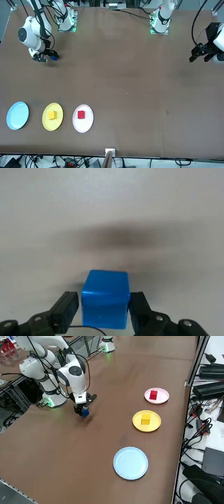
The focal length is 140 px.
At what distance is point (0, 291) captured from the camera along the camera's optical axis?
0.195m

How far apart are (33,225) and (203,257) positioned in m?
0.211

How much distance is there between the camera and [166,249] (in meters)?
0.165

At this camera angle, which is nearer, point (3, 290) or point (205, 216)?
point (205, 216)

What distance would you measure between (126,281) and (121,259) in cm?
3.0

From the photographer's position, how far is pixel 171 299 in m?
0.190

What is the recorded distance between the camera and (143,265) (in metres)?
0.173

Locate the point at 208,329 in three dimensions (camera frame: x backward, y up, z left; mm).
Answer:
(-207, -117, -146)

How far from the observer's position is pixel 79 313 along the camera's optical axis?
205mm

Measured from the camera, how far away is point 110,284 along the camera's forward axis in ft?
0.484

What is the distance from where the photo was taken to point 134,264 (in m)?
0.174

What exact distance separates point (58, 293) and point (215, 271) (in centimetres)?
21.5

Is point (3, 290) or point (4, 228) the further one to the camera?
point (3, 290)

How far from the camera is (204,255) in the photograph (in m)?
0.166

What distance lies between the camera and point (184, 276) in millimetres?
177

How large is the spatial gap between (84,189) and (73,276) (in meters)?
0.110

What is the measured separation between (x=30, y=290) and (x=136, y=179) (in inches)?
7.85

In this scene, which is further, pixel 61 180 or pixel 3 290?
pixel 3 290

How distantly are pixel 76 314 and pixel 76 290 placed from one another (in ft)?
0.143

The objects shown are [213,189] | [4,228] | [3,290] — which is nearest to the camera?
[213,189]

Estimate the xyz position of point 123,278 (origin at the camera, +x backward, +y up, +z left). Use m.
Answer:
(-0.160, -0.030, -0.012)

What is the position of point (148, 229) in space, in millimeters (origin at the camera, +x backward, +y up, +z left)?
(-158, 27, -41)

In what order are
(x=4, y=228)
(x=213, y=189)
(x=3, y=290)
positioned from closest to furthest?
(x=213, y=189)
(x=4, y=228)
(x=3, y=290)
